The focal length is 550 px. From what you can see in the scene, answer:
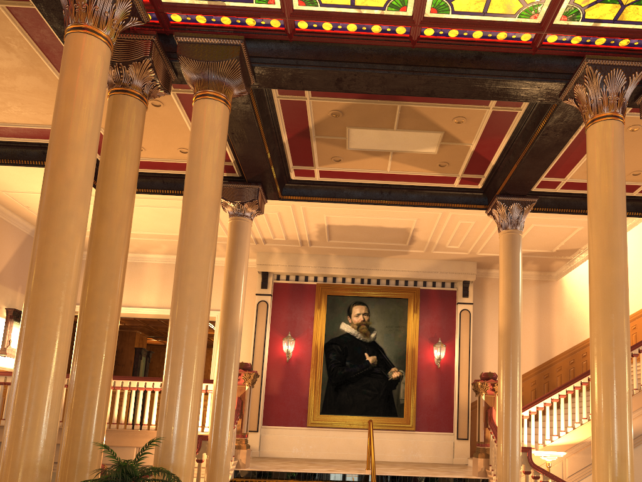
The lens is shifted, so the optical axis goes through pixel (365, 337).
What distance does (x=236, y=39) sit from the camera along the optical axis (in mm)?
5190

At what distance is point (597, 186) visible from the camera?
530cm

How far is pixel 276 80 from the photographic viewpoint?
583cm

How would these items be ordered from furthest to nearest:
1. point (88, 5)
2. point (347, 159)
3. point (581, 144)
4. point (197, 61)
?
point (347, 159) → point (581, 144) → point (197, 61) → point (88, 5)

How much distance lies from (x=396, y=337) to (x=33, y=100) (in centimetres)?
855

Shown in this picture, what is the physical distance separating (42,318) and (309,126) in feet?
14.7

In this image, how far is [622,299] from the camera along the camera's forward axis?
199 inches

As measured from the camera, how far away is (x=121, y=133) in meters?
5.17

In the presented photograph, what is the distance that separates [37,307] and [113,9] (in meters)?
2.58

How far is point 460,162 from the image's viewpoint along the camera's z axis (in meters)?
8.11

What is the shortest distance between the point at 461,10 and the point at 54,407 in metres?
4.93

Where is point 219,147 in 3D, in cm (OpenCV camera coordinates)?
(-141, -184, 525)

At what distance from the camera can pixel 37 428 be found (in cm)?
394

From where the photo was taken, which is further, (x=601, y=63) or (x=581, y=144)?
(x=581, y=144)

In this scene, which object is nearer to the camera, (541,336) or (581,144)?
(581,144)

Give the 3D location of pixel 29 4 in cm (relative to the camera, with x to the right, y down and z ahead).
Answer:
(-329, -324, 528)

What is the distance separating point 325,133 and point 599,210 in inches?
153

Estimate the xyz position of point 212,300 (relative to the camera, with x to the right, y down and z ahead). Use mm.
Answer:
(-3733, -932, 13420)

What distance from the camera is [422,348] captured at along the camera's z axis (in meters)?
13.1

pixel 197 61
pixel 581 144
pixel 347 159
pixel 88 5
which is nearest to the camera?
pixel 88 5

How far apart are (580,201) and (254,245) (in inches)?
277

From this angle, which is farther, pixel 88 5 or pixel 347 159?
pixel 347 159

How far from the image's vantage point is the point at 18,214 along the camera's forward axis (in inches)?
440
